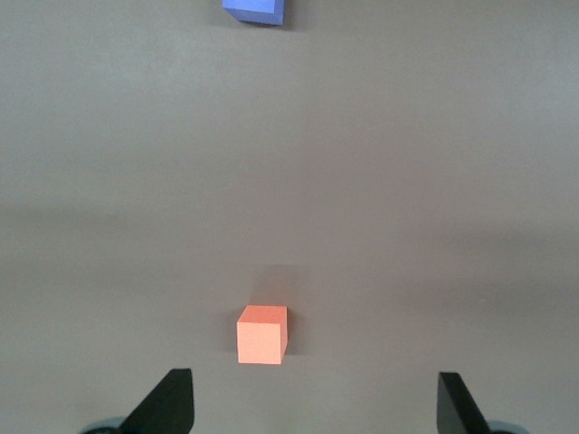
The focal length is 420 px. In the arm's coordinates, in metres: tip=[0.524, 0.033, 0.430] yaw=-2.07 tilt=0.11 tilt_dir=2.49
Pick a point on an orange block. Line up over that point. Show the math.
Orange block: at (261, 326)
Where the gripper would land: (340, 202)
Error right in the picture ≈ -0.111 m
Error up in the picture ≈ -0.163 m
Picture right, in the arm's axes = (cos(yaw), sin(yaw)) = (cos(-2.07), sin(-2.07)) = (-0.479, -0.878)
Picture up, in the arm's axes = (-sin(yaw), cos(yaw)) = (0.878, -0.479)
Move = error right · picture right + error up · picture up = -0.111 · (-0.479, -0.878) + (-0.163) · (0.878, -0.479) = (-0.090, 0.176) m
New position = tip + move = (0.524, 0.033) + (-0.090, 0.176) = (0.434, 0.209) m
Length of the move = √((-0.090)² + 0.176²) = 0.198 m
Lined up before the move (within 0.02 m)? 0.198 ≥ 0.02, so no
